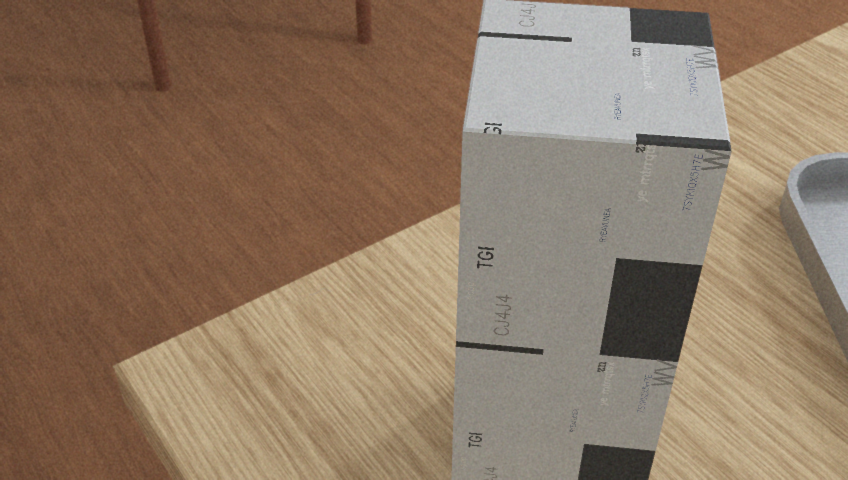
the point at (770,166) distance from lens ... 57 cm.
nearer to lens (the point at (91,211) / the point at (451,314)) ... The point at (451,314).
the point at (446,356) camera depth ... 46 cm.
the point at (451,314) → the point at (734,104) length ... 25 cm.
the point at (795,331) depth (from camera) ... 48 cm.
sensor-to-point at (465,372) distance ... 34 cm.
